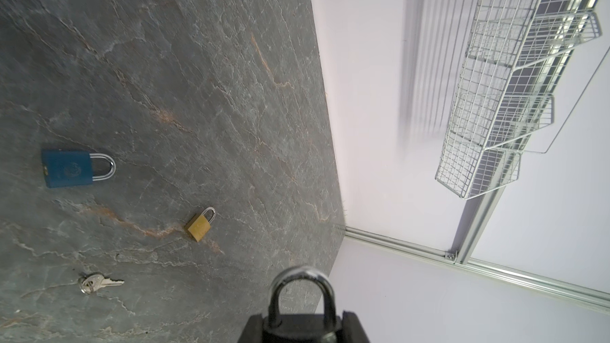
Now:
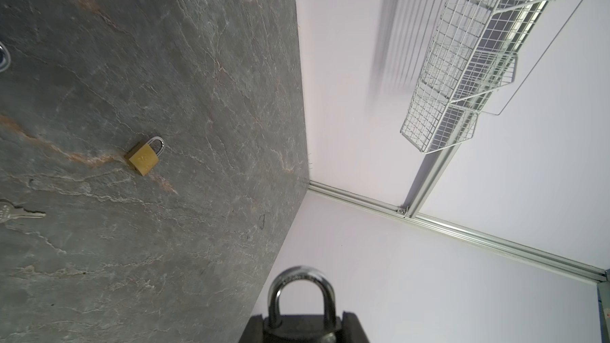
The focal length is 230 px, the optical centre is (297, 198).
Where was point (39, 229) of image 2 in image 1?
[118, 294]
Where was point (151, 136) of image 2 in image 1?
[205, 207]
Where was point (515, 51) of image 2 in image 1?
[550, 92]
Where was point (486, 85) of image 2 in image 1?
[524, 126]
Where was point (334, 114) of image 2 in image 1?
[365, 163]
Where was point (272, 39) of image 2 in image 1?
[303, 110]
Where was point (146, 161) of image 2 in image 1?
[201, 228]
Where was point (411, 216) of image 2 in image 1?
[462, 261]
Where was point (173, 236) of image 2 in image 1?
[219, 294]
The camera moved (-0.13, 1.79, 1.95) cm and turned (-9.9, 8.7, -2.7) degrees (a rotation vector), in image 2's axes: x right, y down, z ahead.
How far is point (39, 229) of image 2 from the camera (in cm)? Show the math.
Same point in image 1: (118, 294)
Lens distortion: small
Corrected for the turn = (118, 294) rotated by (9.9, -8.7, 2.7) degrees = (63, 250)
Disparity in x = 63 - 39 = 24 px
Pixels from centre = 63 - 297 = -234 px
Depth = (focal length * move right - pixels from centre * move ahead) / disparity = (230 * (-0.13) - (-234) * 1.95) / 24 = (-29.9 - (-456.3)) / 24 = 426.4 / 24 = 17.8 cm
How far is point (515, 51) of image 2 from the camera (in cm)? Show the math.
Same point in image 1: (550, 92)
Lens distortion: small, but non-square pixels can throw off triangulation
Depth ~ 37.8 cm
